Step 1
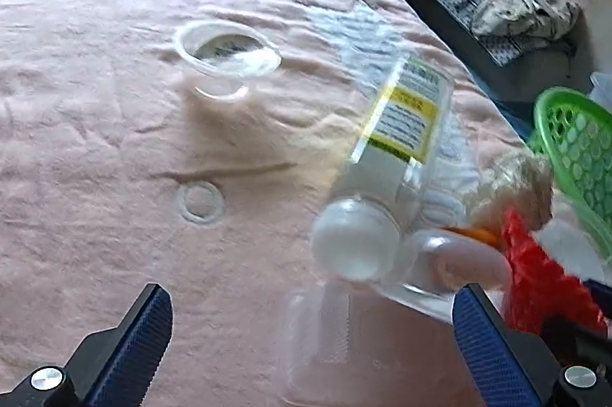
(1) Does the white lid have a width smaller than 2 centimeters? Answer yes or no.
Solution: no
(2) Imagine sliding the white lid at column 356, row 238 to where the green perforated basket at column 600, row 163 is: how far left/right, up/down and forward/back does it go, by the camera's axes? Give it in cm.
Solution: right 35.8 centimeters, then up 4.2 centimeters, then forward 29.3 centimeters
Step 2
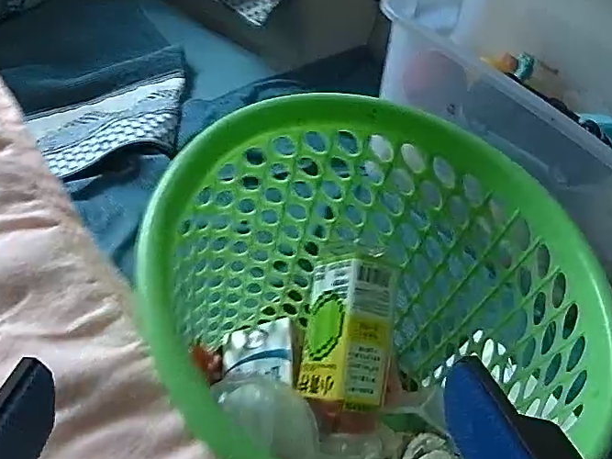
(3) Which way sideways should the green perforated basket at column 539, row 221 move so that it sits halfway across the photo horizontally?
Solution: left
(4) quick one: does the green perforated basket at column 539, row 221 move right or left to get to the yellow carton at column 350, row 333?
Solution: left
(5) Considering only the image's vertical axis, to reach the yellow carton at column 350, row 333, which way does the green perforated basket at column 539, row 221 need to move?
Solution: down
